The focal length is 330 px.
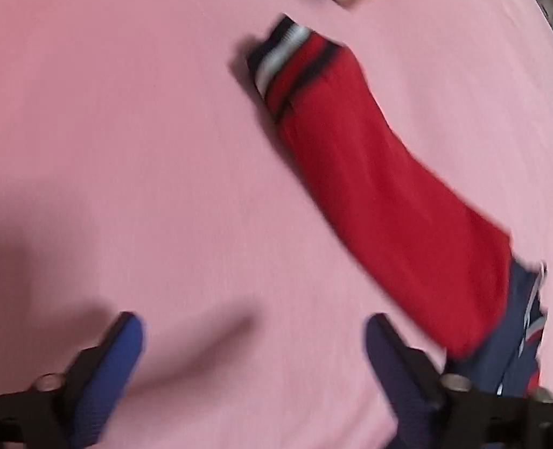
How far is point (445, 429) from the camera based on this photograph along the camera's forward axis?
0.064 meters

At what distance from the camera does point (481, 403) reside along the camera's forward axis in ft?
0.227

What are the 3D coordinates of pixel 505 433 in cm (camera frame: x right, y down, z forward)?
(6.8, 6.0, 6.4)

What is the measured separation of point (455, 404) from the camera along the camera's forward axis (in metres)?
0.071

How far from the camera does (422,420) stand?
75 millimetres

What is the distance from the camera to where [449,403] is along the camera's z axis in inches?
2.86

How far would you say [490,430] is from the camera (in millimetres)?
64

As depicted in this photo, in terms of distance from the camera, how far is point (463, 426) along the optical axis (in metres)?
0.061

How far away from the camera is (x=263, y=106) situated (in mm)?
200

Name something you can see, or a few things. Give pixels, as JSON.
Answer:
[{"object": "red sleeve", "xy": [383, 189]}]
